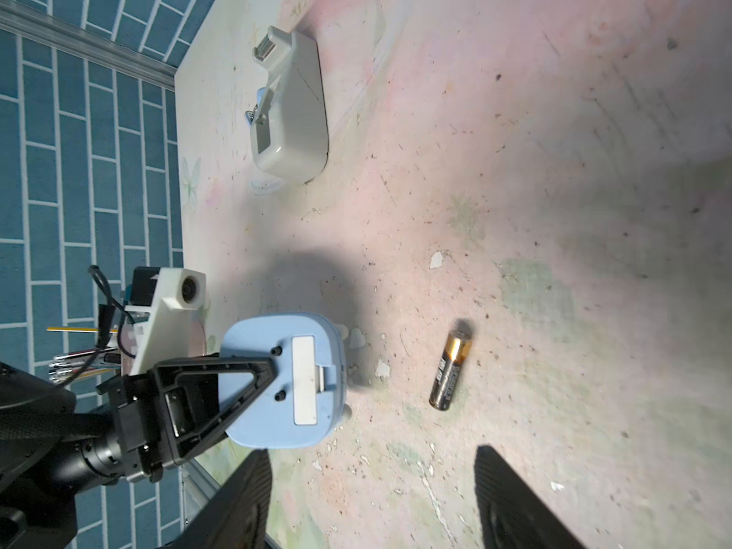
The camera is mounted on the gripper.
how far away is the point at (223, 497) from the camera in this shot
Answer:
2.8 inches
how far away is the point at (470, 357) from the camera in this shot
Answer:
7.8 inches
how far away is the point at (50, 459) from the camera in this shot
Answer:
8.4 inches
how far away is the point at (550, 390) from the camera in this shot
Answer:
6.5 inches
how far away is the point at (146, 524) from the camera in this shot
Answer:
22.8 inches
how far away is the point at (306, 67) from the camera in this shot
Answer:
11.3 inches
